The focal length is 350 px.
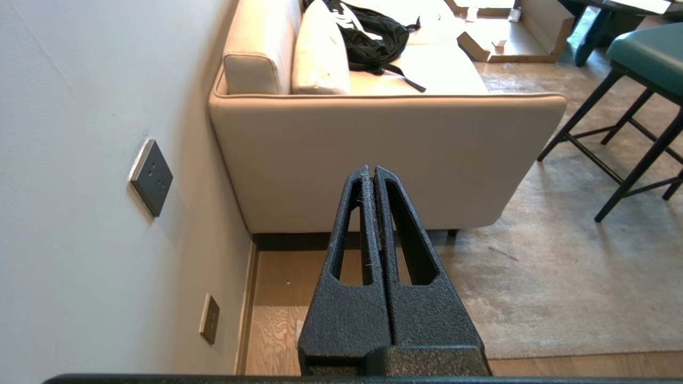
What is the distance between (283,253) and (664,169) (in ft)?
5.798

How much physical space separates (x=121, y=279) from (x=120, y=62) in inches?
10.66

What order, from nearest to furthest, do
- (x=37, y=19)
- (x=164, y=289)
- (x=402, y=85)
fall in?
(x=37, y=19), (x=164, y=289), (x=402, y=85)

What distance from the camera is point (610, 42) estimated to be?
2.298m

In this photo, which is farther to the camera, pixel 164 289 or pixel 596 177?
pixel 596 177

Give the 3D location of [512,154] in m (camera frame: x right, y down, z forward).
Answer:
(0.452, -0.116, 0.919)

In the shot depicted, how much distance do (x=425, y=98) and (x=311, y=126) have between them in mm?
266

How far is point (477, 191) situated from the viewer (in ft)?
3.397

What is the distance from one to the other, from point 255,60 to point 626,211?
1.582 m

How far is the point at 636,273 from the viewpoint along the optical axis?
1260mm

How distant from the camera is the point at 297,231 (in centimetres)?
115.4

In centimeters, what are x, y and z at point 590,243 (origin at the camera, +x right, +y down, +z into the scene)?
(96.2, 17.4, 133.8)

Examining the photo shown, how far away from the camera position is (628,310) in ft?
3.854

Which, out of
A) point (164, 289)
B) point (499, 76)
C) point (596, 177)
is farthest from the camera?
point (499, 76)

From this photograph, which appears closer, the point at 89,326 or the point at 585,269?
the point at 89,326

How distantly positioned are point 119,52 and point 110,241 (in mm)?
236

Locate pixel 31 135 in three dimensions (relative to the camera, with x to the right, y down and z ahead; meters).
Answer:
(-0.266, -0.054, 0.297)

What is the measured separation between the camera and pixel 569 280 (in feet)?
4.051

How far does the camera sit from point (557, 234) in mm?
1359

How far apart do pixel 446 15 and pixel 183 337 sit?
1.707 meters

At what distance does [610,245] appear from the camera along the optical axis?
133.3cm

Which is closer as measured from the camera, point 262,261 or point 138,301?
point 138,301

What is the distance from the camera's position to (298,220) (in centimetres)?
110.0
